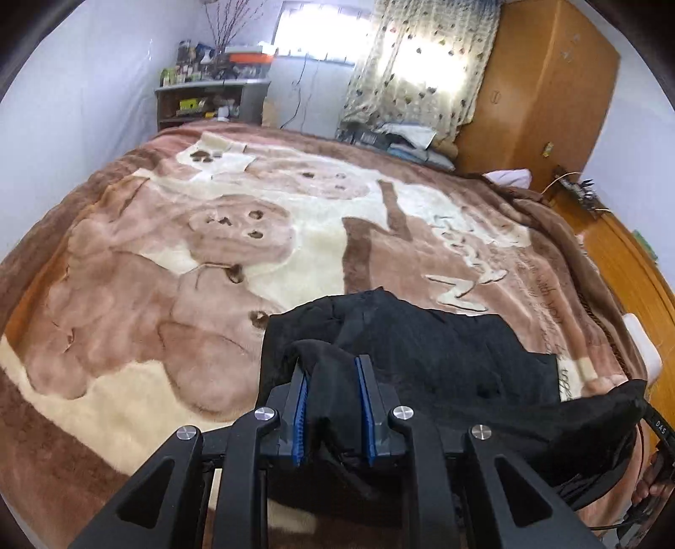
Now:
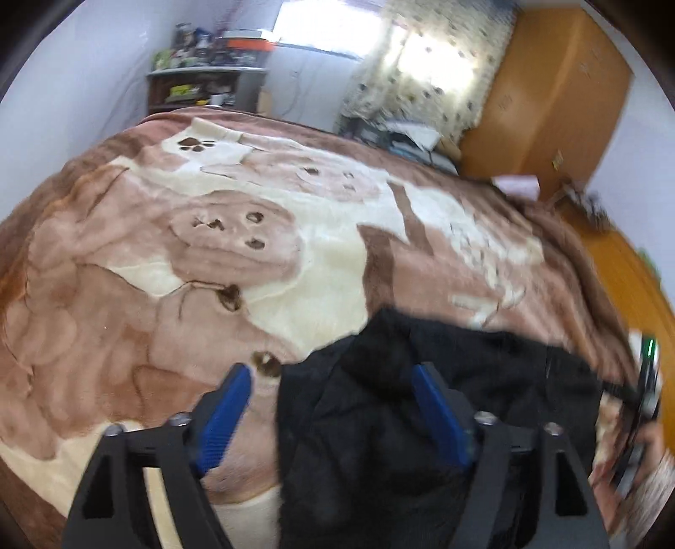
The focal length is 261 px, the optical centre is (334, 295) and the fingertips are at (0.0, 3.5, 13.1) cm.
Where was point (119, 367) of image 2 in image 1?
[148, 322]
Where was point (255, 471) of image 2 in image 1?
[244, 396]
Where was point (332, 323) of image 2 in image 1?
[314, 291]
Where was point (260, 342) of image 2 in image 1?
[256, 304]
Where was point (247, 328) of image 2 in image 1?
[247, 294]
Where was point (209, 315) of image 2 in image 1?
[219, 286]
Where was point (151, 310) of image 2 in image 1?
[175, 283]
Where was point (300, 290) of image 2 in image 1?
[289, 267]
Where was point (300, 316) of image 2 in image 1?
[288, 286]
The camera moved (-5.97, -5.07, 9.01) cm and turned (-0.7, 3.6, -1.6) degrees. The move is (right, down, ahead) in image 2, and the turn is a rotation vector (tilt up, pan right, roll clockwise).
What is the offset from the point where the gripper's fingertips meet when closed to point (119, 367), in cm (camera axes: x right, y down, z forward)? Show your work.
In image 1: (148, 322)
Lens distortion: too large to triangulate
Estimated depth ≈ 20.9 cm
Right of the camera ≈ -24.0 cm
Down from the camera ≈ 8.0 cm
Offset = (right, down, depth) - fingertips = (-24.0, 8.0, 20.9) - (0.0, 3.5, 13.1) = (-24.0, 4.5, 7.8) cm
Would the fingertips close on that exact spot? no
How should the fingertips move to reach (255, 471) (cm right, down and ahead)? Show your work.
In image 1: (244, 396)
Lens distortion: too large to triangulate
Estimated depth ≈ 20.5 cm
Right of the camera ≈ -7.7 cm
Down from the camera ≈ 17.2 cm
Offset = (right, down, depth) - fingertips = (-7.7, 17.2, 20.5) - (0.0, 3.5, 13.1) = (-7.7, 13.7, 7.4) cm
Would the fingertips close on that exact spot? no
